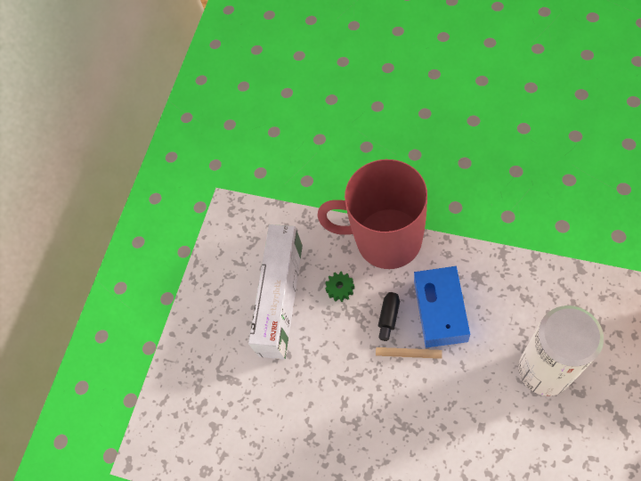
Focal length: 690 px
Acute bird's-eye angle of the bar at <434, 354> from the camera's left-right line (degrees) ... 4 degrees
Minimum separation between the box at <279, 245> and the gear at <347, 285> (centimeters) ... 3.3 cm
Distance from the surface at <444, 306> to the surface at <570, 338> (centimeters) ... 15.6 cm
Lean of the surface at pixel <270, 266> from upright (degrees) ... 90 degrees
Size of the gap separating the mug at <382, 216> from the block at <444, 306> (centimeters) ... 1.9 cm
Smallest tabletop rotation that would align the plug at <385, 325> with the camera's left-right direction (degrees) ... 76 degrees
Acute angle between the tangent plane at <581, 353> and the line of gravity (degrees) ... 90 degrees
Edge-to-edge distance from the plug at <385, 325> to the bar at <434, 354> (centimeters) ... 0.7 cm
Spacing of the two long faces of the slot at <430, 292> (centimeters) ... 1.1 cm
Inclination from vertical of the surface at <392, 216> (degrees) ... 90 degrees
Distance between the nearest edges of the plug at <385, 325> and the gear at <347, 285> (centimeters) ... 3.5 cm
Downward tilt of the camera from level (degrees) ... 65 degrees
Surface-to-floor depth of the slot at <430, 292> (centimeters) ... 1.3 cm
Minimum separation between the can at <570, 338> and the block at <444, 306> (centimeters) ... 5.4 cm
